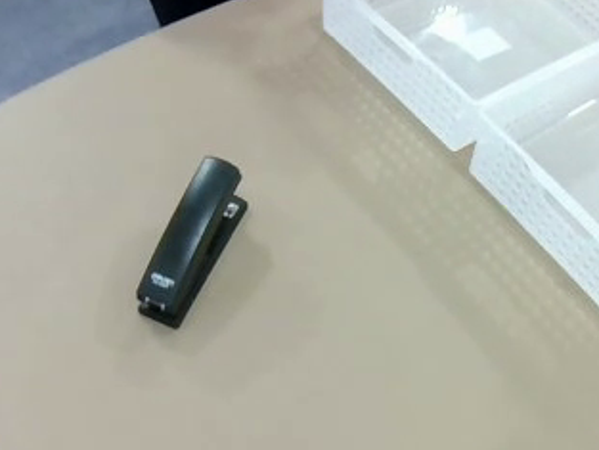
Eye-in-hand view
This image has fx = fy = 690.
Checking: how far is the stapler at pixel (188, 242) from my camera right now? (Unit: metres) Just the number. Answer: 0.469
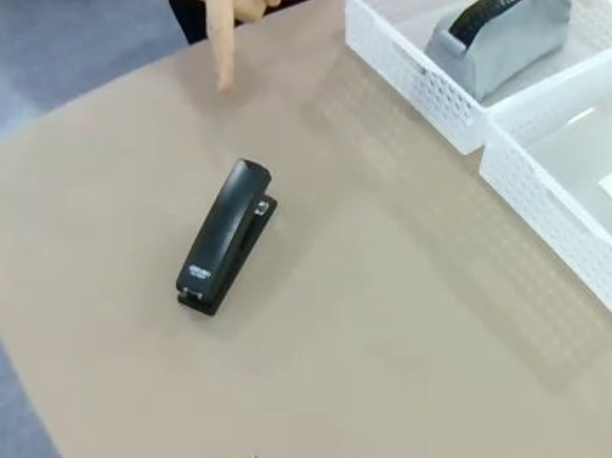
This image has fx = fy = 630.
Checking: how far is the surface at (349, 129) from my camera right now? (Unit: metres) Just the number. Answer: 0.603
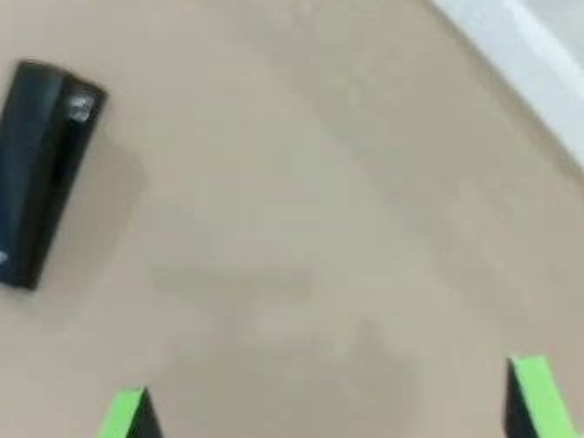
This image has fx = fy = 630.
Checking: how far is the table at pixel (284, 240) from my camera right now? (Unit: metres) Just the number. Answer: 0.332
